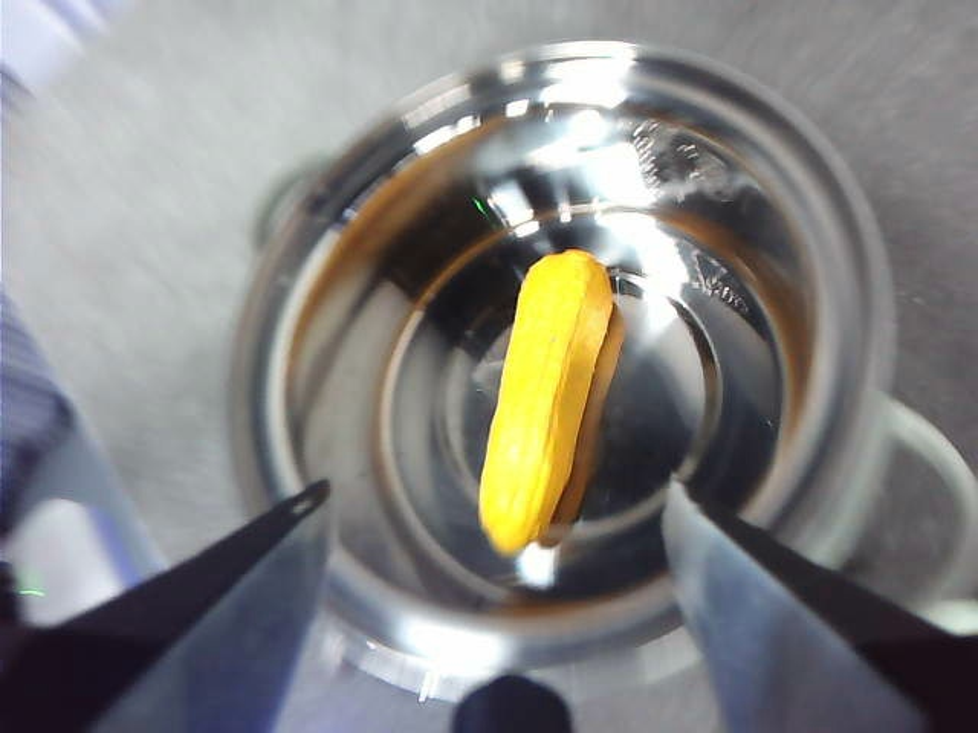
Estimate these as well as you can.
[INFO] the corn at [566, 301] distance (gripper tips) (inches): 6.8
